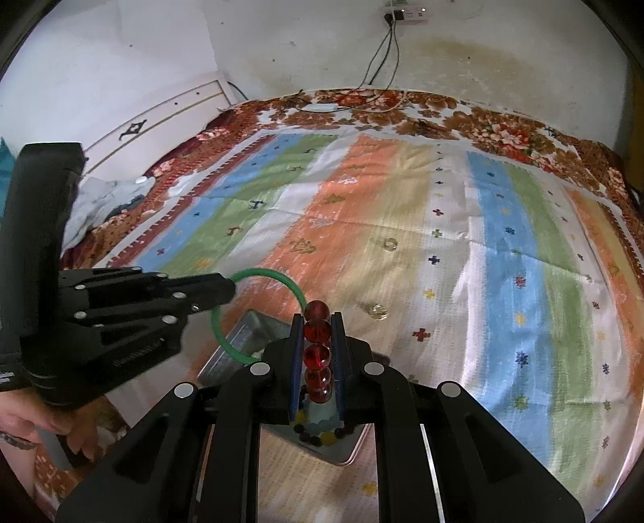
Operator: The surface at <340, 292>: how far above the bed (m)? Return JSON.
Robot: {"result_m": 0.00}
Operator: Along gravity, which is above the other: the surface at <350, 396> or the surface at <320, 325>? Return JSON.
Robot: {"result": "surface at <350, 396>"}
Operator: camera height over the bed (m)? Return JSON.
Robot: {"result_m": 0.25}
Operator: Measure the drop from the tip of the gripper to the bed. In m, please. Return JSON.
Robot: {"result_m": 0.13}
